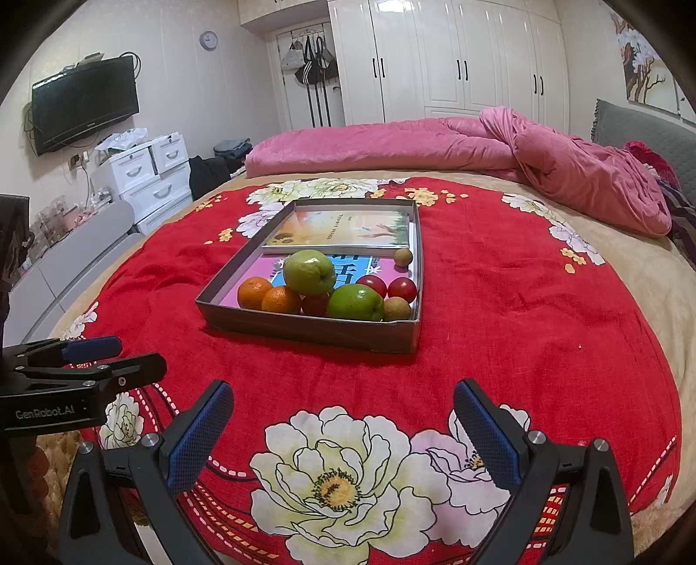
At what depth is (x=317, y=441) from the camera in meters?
0.170

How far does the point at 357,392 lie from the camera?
19.9 cm

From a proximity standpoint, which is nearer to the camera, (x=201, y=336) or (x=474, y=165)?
(x=201, y=336)

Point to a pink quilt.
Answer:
(435, 144)

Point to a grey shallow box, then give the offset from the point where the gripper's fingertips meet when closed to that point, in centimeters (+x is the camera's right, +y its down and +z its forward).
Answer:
[305, 333], offset (-3.6, -1.1, 10.3)

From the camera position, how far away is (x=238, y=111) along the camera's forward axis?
2.074 metres

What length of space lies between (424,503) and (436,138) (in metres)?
0.889

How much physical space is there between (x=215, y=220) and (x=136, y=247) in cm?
29.2

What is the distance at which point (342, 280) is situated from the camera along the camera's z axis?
30.5 cm

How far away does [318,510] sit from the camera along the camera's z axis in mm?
134

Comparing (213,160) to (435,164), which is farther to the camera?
(213,160)

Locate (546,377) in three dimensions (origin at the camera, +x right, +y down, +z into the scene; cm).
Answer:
(16.7, 6.1, 16.9)

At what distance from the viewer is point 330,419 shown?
184 millimetres

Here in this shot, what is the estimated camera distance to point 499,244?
325 mm

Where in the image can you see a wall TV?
[85,104]

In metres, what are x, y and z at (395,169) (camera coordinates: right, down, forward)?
(0.154, -0.412, 0.730)

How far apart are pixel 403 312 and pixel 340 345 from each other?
0.062 meters

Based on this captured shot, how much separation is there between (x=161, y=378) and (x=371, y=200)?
417 mm

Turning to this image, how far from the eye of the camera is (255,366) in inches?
8.87

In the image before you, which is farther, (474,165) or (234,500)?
(474,165)
